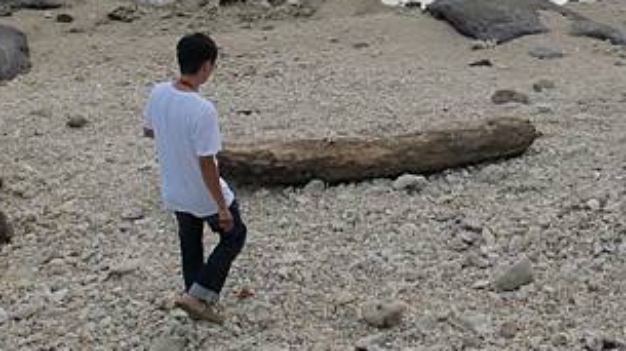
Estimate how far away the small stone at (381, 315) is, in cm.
617.2
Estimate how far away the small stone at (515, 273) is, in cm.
665.2
